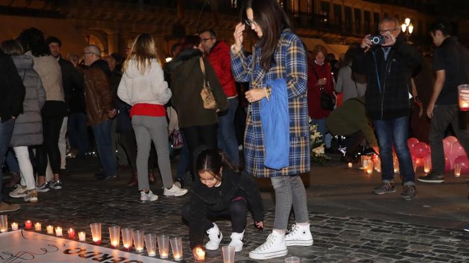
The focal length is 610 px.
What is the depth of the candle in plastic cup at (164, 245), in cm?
544.9
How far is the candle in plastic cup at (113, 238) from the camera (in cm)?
596.9
